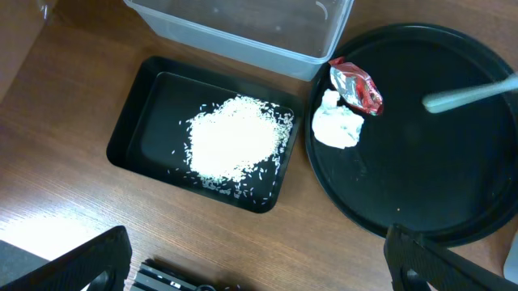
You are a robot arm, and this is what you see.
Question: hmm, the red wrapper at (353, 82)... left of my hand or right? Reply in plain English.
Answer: Right, as far as I can tell.

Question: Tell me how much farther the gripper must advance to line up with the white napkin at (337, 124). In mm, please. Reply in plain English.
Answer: Roughly 304 mm.

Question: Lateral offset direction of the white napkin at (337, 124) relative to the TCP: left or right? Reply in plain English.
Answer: The white napkin at (337, 124)? right.

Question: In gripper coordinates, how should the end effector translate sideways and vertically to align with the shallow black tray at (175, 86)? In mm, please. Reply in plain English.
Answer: It's 145 mm left and 34 mm down.

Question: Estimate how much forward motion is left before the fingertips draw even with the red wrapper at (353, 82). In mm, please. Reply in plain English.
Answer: 338 mm from the fingertips.

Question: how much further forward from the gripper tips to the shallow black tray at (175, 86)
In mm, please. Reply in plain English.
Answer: The shallow black tray at (175, 86): 378 mm.

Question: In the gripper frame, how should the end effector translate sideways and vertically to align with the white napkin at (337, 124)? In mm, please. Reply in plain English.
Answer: Shift 118 mm right and 76 mm down.

